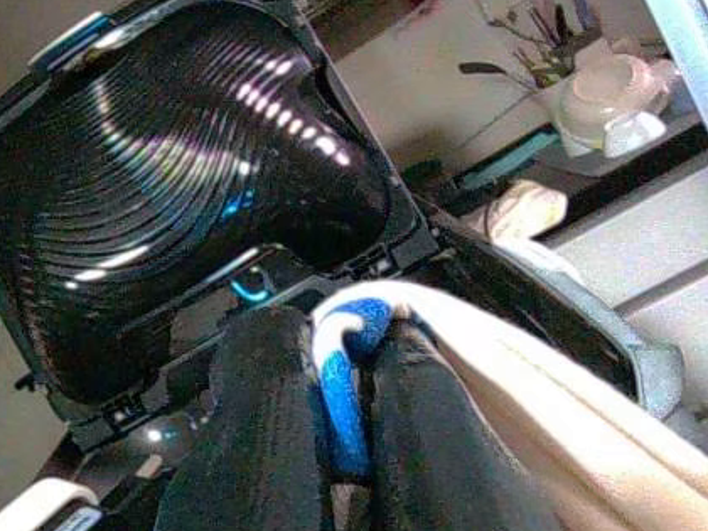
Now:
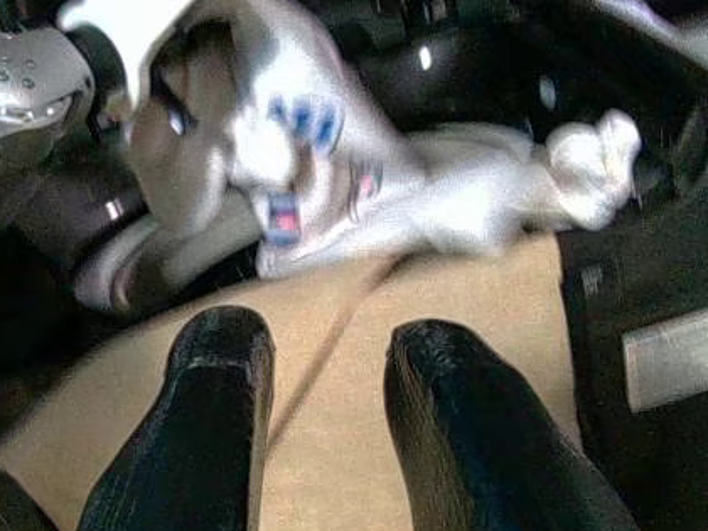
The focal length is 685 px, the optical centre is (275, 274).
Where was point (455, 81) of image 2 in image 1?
hidden
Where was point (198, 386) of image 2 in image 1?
on the gripper
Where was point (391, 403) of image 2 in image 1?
on the gripper
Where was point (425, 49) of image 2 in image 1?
hidden
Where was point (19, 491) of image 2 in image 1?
out of view
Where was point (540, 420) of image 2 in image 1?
on the gripper
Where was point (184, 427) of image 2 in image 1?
on the gripper
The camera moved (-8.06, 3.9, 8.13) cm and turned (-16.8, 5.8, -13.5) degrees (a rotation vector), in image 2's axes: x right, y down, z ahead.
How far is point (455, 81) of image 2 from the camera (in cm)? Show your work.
In image 1: hidden, so can't triangulate
Depth by eye ≈ 60.2 cm
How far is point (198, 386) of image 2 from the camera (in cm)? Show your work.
In image 1: it moves with the camera, so can't triangulate
Depth by eye ≈ 7.5 cm
